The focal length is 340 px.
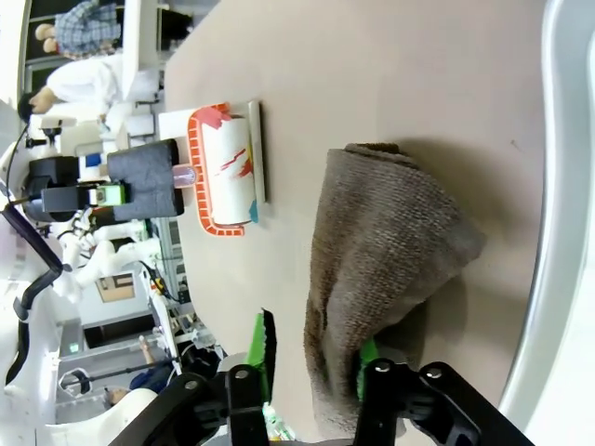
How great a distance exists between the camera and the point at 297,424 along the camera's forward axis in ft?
1.34

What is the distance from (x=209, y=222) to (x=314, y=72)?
18.4 cm

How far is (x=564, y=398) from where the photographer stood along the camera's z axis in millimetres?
117

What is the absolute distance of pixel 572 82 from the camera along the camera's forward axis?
0.295 ft

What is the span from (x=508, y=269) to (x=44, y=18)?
21.948ft

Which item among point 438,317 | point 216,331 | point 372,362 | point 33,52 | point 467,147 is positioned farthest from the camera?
point 33,52

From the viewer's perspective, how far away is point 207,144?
312 millimetres

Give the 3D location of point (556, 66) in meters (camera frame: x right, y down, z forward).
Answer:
(0.095, -0.060, 0.088)

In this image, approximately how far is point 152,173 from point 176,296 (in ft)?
6.14

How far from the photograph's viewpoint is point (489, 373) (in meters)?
0.16

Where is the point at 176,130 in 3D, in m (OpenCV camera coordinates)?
(-0.133, -0.108, 0.346)

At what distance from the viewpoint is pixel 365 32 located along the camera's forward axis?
0.20 m

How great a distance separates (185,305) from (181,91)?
188.2 centimetres

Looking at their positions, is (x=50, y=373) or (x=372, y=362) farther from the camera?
(x=50, y=373)

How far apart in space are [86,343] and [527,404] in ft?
20.20

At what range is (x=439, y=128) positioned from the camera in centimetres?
16.9

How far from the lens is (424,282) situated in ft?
0.41

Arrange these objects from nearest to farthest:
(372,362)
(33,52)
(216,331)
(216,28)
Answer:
(372,362)
(216,28)
(216,331)
(33,52)

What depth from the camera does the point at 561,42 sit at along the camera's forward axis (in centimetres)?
8.4

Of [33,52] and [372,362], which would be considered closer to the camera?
[372,362]

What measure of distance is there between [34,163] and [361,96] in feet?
1.39

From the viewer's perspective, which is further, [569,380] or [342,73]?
[342,73]

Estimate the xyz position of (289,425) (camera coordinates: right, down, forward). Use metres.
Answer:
(-0.012, 0.283, 0.436)
